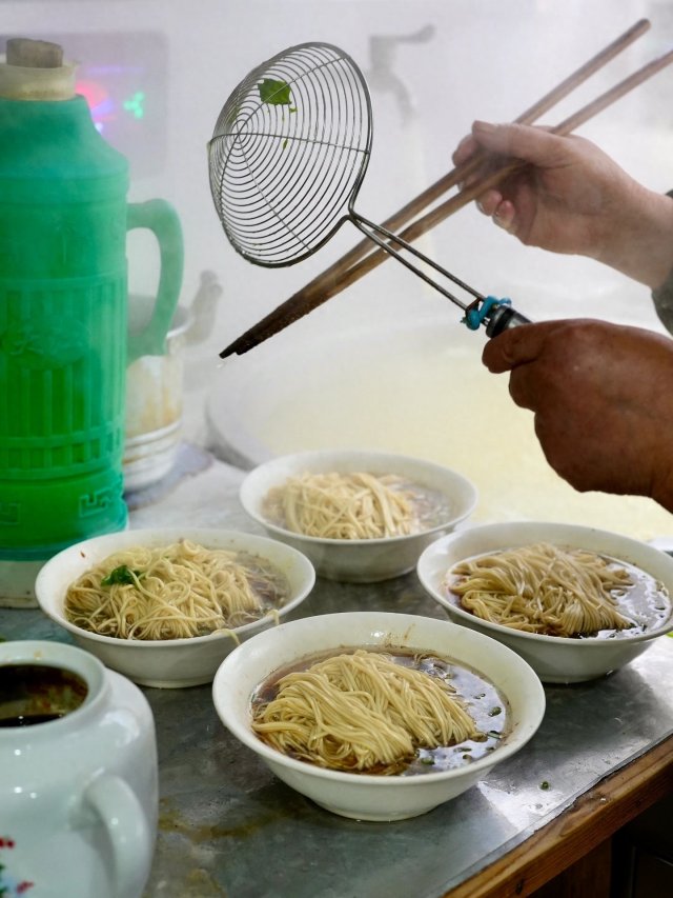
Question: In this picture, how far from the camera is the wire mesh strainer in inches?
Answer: 44.3

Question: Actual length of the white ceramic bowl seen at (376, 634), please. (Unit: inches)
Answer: 7.6

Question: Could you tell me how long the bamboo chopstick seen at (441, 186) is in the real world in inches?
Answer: 14.6

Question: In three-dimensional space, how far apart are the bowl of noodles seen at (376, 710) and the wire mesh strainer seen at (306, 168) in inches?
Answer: 15.1

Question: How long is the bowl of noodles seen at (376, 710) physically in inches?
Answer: 7.4

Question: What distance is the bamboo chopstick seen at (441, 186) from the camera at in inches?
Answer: 46.9

